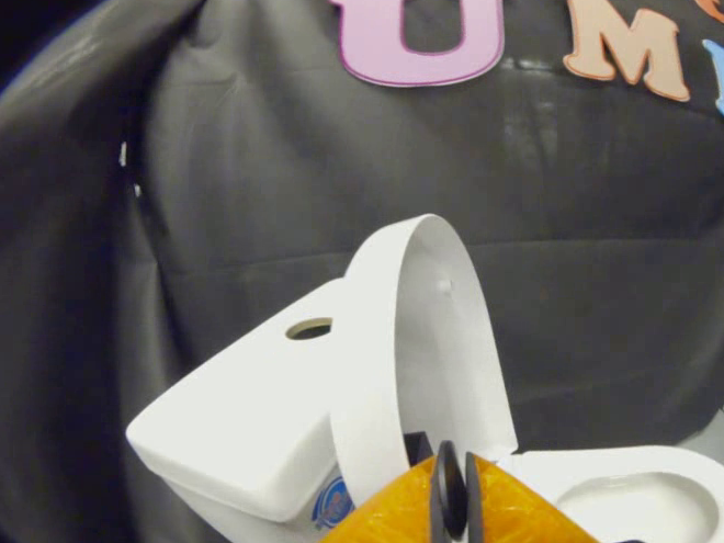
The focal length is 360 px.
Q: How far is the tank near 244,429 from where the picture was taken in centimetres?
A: About 15.5 cm.
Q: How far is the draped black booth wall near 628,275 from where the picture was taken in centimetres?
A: About 58.4 cm.
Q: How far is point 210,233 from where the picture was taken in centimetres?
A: About 56.5 cm.
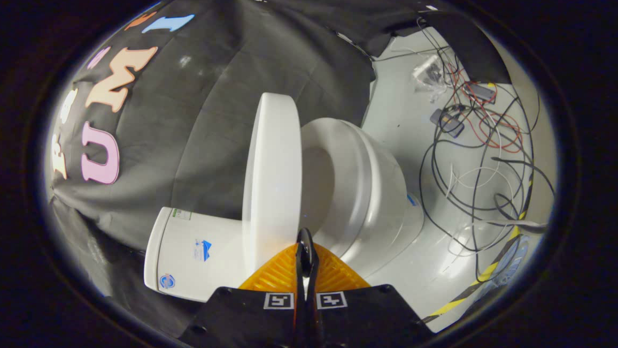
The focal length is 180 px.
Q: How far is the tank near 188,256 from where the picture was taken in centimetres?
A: About 31.0 cm.
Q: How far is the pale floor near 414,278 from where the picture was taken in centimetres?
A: About 34.4 cm.
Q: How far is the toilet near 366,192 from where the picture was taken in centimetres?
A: About 17.6 cm.
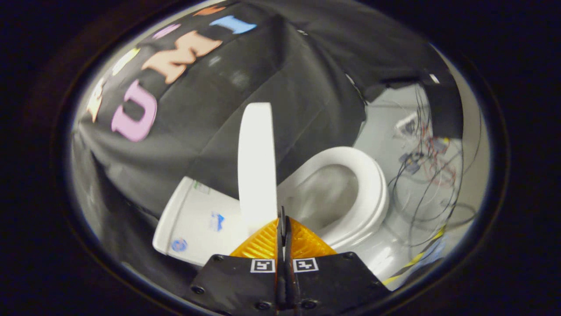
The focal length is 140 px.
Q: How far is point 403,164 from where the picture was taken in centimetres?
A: About 51.2 cm.
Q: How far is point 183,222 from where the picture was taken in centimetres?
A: About 27.7 cm.
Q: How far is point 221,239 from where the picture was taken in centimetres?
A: About 31.7 cm.
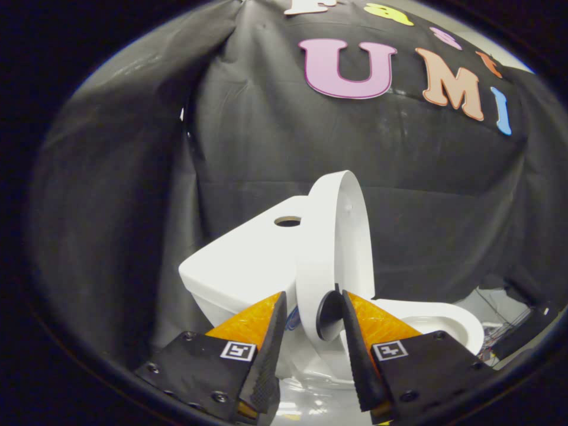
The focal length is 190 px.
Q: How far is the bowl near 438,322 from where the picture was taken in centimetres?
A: About 30.8 cm.
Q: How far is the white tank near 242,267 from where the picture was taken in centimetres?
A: About 17.4 cm.
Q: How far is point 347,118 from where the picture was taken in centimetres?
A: About 49.1 cm.
